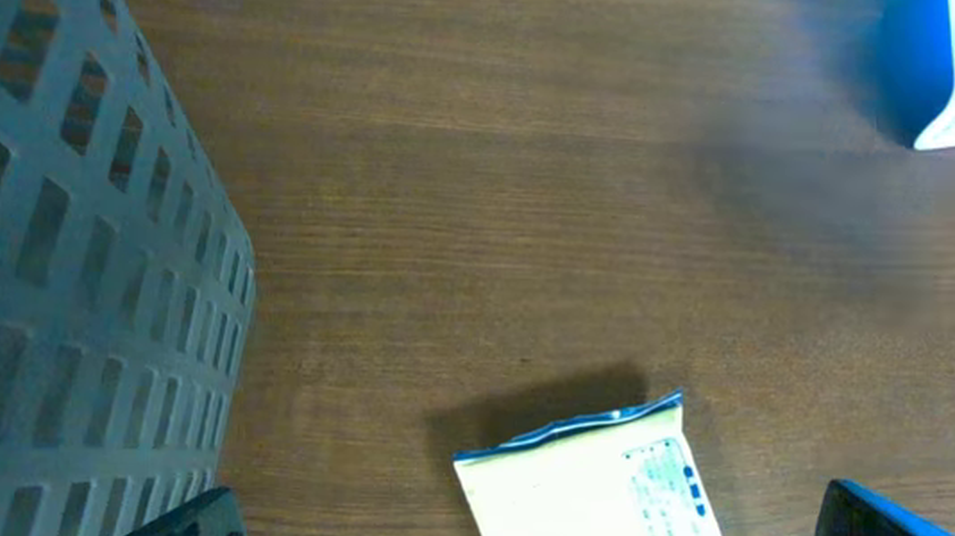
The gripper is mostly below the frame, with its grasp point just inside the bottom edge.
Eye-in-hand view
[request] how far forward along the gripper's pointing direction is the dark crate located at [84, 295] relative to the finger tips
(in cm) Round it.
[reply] 9 centimeters.
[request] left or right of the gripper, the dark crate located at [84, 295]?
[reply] For the dark crate located at [84, 295], it's left.
